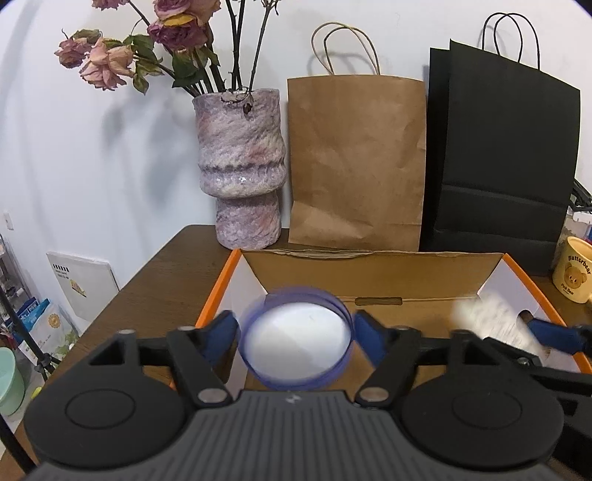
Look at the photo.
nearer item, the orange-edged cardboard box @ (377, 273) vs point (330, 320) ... Point (330, 320)
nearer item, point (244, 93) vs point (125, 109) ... Point (244, 93)
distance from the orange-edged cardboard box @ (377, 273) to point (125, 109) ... 56.5 cm
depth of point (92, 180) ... 54.4 cm
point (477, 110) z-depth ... 26.0 cm
